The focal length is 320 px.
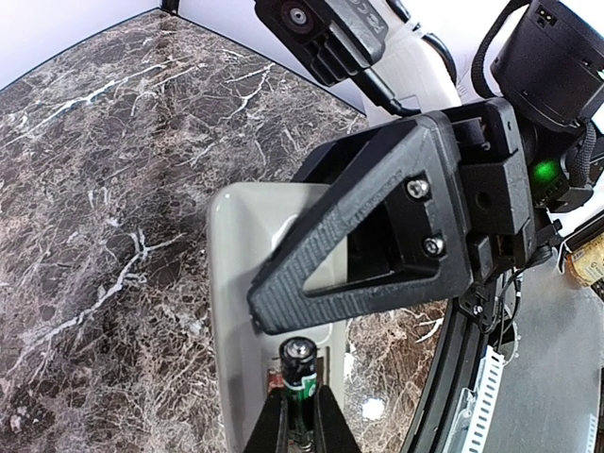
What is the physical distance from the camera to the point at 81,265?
0.27 meters

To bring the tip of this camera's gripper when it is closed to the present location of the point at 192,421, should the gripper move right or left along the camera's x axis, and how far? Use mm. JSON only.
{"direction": "left", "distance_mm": 90}

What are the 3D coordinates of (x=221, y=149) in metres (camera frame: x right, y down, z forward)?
(-0.090, -0.097, 0.387)

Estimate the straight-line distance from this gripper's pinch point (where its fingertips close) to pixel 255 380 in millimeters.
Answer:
16

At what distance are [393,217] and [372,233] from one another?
0.050ft

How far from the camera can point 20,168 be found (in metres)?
0.28

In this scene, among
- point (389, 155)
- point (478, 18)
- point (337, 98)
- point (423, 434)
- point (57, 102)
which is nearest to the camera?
point (389, 155)

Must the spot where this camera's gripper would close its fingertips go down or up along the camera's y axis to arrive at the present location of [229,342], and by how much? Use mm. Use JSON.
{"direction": "up", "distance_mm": 18}

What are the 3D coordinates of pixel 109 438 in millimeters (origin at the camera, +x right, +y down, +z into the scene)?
(-156, 178, 202)

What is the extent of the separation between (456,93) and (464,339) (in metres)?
0.35

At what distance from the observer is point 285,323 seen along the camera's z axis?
0.300ft

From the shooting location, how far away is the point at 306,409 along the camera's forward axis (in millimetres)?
85

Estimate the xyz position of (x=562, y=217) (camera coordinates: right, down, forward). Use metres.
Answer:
(0.299, -0.011, 0.275)

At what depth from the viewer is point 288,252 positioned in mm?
93

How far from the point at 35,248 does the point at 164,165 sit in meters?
0.17

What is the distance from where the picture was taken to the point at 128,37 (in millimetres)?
451

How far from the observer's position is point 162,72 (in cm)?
42.8

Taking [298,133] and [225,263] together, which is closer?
[225,263]

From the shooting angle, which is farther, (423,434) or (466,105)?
(423,434)

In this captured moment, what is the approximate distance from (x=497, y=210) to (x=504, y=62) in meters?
0.09

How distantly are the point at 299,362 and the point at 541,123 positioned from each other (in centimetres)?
15.6

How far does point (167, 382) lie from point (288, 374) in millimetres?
217

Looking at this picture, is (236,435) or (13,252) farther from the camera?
(13,252)

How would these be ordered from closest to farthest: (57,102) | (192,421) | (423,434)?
(192,421) < (423,434) < (57,102)

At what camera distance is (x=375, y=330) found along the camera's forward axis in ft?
1.09

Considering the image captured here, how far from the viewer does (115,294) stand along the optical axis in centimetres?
26.6

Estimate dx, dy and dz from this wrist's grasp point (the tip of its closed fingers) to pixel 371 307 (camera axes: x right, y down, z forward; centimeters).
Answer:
(2.3, -2.8, 0.8)
